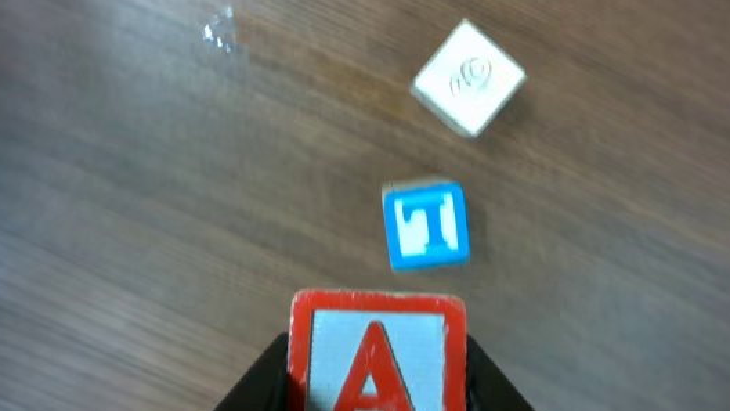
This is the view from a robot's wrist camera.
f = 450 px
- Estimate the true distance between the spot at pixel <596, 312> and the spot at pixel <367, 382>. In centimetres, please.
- roughly 17 centimetres
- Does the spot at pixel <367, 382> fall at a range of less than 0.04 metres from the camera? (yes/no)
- no
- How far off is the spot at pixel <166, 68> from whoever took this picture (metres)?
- roughly 0.19 metres
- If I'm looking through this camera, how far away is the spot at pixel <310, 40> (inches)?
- roughly 7 inches
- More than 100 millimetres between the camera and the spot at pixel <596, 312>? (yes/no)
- yes
